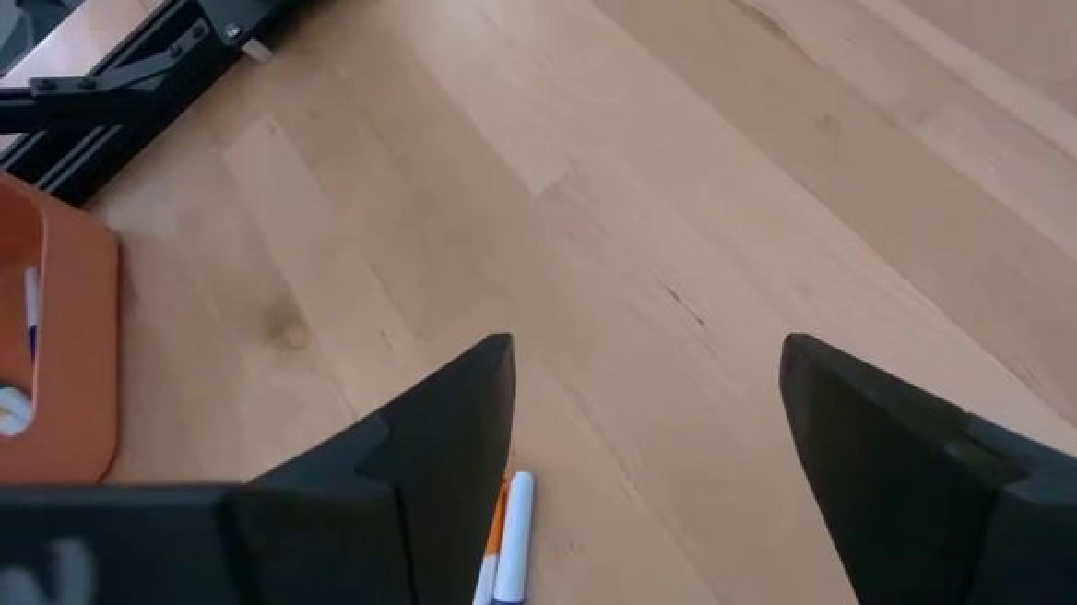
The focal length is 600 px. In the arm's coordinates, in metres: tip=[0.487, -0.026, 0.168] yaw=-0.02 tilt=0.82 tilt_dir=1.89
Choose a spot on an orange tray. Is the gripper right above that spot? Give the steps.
Orange tray: at (56, 238)
Going straight down, the gripper lands at: (738, 459)
Error right in the picture ≈ -0.369 m
Error up in the picture ≈ 0.126 m
Picture right, in the arm's axes = (cos(yaw), sin(yaw)) = (cos(-0.02), sin(-0.02)) = (1.000, -0.020)
Picture up, in the arm's axes = (-sin(yaw), cos(yaw)) = (0.020, 1.000)
Move = error right * picture right + error up * picture up = -0.369 * (1.000, -0.020) + 0.126 * (0.020, 1.000) = (-0.366, 0.133) m
New position = tip + move = (0.487, -0.026) + (-0.366, 0.133) = (0.121, 0.107) m
Distance to move = sqrt((-0.366)^2 + 0.133^2) = 0.389 m
Lined up (within 0.02 m)? 0.389 >= 0.02, so no
